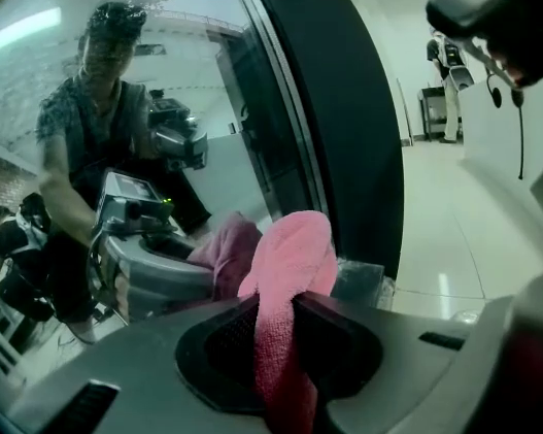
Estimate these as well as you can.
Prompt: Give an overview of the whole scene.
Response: A gripper with dark jaws holds a pink cloth up against a glass panel with a dark frame. The glass reflects a person with dark hair along with the equipment and the cloth. To the right, a light tiled floor leads back to another person standing in the distance.

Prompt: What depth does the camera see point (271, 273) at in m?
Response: It's about 0.095 m away.

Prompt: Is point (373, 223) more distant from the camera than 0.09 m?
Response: Yes.

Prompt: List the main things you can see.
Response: A cloth, gripper jaws, a glass panel with a dark frame, reflections, a tiled floor and a person in the background.

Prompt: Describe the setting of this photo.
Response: It is a bright indoor space with pale walls and a shiny, light-coloured tiled floor.

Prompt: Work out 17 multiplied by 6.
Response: 102

